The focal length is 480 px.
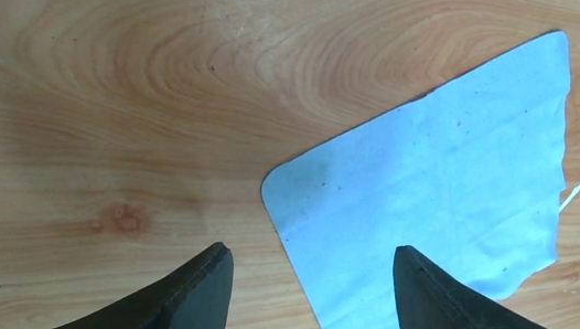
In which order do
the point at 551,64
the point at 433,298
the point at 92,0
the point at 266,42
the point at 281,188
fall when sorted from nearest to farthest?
the point at 433,298
the point at 92,0
the point at 266,42
the point at 281,188
the point at 551,64

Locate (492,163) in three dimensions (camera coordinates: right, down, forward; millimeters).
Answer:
(86, 0, 199)

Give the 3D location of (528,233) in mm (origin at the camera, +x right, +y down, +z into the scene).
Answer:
(121, 35, 232)

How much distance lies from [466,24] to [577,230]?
15.6 centimetres

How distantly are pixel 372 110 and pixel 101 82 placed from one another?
8.5cm

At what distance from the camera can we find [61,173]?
5.28 inches

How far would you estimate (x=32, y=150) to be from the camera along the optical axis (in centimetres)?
12.9

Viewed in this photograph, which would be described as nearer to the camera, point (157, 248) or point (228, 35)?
point (228, 35)

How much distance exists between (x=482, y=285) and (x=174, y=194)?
0.17 meters

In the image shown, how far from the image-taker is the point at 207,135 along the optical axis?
14.5 cm

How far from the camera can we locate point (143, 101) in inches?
5.27

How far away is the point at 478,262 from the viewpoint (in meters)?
0.23

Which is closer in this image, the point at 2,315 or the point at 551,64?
the point at 2,315

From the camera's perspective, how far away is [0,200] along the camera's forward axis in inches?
5.17

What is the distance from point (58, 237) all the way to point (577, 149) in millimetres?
219

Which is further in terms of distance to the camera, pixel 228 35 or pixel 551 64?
pixel 551 64

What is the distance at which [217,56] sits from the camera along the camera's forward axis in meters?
0.14

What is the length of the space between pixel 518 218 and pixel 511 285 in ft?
0.16

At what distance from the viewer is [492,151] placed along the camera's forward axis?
19.6 centimetres

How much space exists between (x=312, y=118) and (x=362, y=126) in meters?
0.02

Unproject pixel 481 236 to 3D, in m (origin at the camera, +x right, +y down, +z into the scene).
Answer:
(0.090, 0.034, 0.217)

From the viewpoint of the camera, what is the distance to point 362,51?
5.98 inches

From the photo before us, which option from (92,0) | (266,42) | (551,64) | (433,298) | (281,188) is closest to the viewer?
(433,298)
